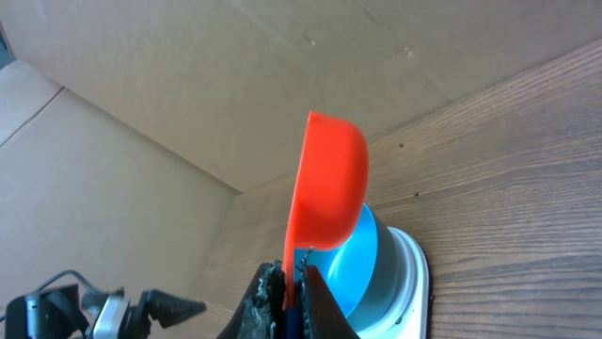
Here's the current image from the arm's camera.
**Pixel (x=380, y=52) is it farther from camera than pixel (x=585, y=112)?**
Yes.

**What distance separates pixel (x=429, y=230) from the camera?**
The distance between the lens and pixel (x=429, y=230) is 391 mm.

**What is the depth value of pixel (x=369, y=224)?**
The depth at pixel (x=369, y=224) is 385 mm.

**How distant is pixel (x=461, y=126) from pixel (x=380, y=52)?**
The estimated distance from pixel (x=461, y=126) to pixel (x=380, y=52) is 159 mm.

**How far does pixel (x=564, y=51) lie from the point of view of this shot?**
The depth of pixel (x=564, y=51) is 368 mm.

